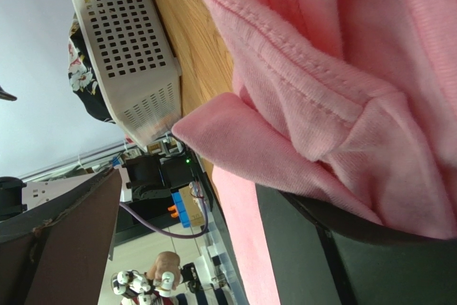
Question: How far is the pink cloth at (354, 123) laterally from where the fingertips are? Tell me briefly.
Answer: Maybe 4.4 cm to the right.

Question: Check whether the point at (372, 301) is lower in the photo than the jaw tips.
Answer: Yes.

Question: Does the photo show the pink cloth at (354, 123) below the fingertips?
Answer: No.

